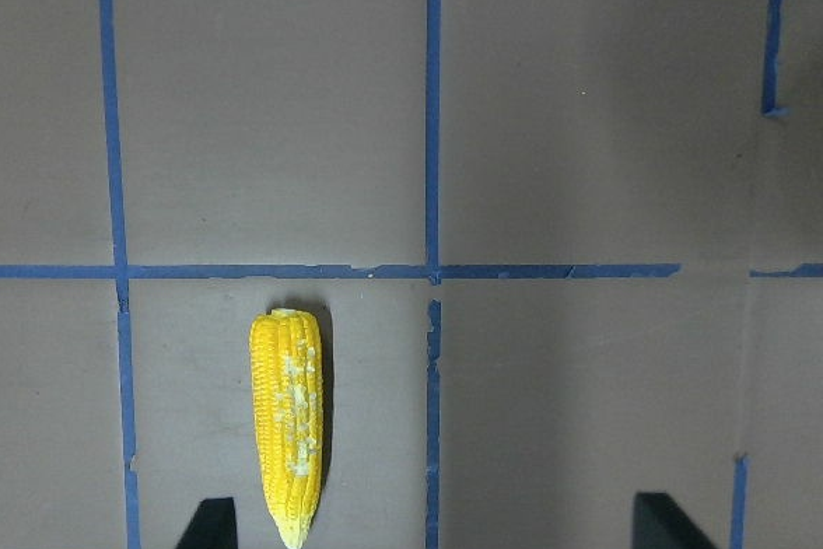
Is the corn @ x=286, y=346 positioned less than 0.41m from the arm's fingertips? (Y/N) Y
